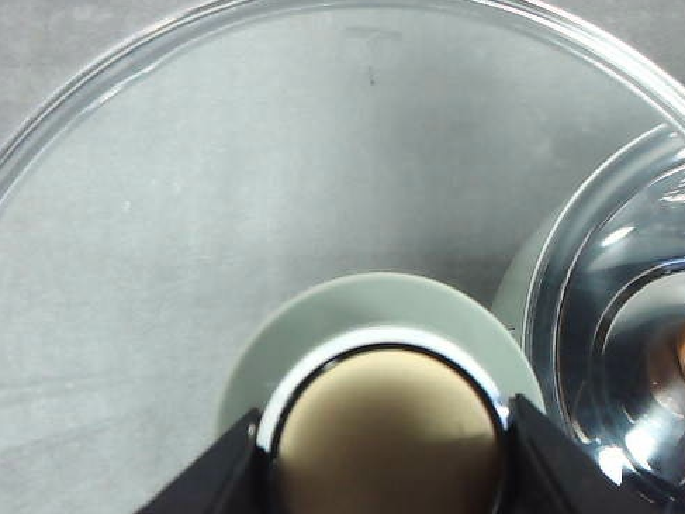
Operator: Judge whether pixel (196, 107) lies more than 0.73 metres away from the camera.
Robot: no
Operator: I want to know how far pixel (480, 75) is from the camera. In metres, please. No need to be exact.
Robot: Maybe 0.45 metres.
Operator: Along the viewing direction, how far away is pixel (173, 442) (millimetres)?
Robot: About 414 millimetres.
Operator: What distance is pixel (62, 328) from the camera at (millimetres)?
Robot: It's 442 millimetres away.
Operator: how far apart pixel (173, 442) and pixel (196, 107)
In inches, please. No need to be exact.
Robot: approx 9 inches
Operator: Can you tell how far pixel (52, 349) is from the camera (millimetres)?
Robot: Its depth is about 439 millimetres.
